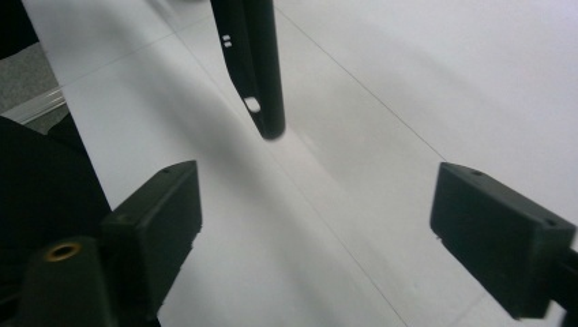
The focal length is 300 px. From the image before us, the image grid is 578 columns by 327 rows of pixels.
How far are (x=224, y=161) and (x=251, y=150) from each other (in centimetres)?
2.1

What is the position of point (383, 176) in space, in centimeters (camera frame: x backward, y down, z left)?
(-19.9, 0.9, -6.4)

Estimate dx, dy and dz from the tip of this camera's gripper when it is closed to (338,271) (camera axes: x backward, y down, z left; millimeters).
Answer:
(-61, 57, -21)

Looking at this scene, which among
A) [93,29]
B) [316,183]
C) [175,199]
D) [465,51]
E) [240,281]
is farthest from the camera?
[93,29]

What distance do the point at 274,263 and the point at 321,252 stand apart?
0.03 m

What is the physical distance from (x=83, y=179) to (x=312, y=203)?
0.605ft

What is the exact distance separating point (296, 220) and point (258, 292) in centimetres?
4.8

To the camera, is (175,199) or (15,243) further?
(15,243)

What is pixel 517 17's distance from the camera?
0.861 ft

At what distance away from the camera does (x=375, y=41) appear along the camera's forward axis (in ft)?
0.84

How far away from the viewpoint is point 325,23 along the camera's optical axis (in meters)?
0.27

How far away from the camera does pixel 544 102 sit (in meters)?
0.22

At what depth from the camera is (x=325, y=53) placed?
253 millimetres

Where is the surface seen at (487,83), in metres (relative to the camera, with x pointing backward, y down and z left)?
(-0.230, -0.062, -0.156)

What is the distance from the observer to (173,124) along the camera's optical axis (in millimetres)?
228

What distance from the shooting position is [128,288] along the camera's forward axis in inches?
2.57

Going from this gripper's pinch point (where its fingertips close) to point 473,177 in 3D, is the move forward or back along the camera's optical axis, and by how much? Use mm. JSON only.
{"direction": "back", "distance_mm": 32}

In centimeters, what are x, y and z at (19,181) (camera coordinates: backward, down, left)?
(-20.7, 1.3, 18.9)

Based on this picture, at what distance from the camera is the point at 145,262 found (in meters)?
0.07

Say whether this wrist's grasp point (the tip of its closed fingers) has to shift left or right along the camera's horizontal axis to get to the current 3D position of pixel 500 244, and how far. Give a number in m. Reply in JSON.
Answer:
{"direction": "right", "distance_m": 0.041}

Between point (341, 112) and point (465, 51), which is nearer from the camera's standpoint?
point (341, 112)

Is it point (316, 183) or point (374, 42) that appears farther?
point (374, 42)

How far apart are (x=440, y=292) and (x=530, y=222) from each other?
12.6 centimetres

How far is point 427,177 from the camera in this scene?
0.20 meters

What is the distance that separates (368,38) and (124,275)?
0.26m

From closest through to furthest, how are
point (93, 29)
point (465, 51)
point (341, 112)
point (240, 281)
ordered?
point (240, 281)
point (341, 112)
point (465, 51)
point (93, 29)

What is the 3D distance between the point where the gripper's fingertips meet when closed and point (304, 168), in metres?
0.09
